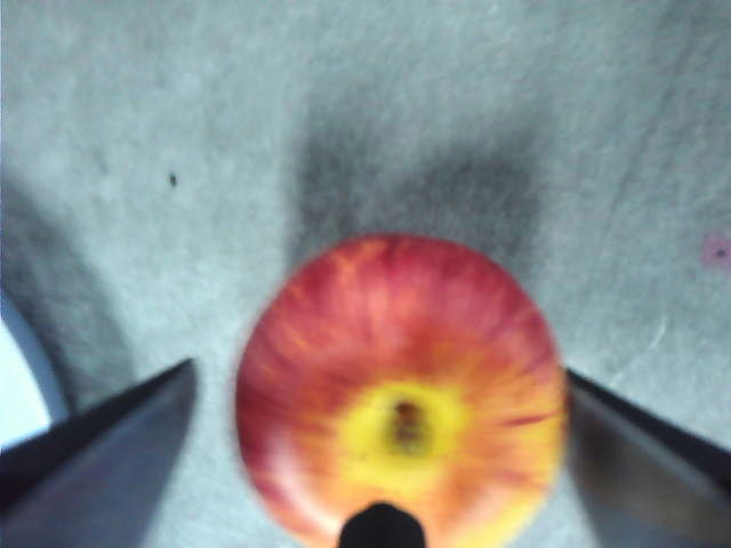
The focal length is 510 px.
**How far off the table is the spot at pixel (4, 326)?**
It's 0.019 m up.

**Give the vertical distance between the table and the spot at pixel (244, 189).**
It's 0.000 m up.

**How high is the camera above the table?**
The camera is at 0.154 m.

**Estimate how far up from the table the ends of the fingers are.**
I'd estimate 0.028 m.

